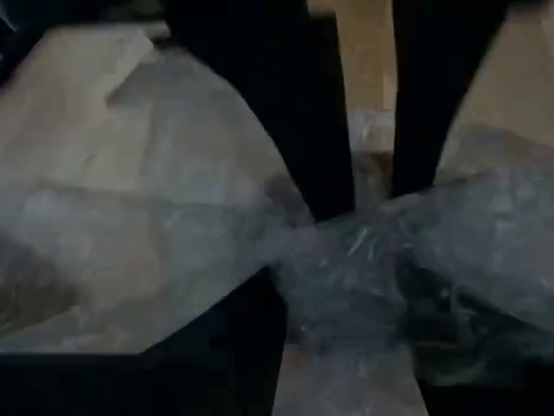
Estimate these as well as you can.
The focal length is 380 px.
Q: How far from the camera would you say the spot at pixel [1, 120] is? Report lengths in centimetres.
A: 44.4 cm
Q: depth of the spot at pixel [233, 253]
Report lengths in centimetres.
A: 24.7 cm
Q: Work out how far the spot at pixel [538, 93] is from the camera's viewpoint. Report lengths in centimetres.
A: 25.7 cm
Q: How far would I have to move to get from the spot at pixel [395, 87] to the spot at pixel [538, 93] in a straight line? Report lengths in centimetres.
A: 10.4 cm
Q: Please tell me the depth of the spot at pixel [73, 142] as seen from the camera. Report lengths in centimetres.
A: 38.1 cm
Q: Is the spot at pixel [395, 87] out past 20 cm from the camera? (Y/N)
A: Y
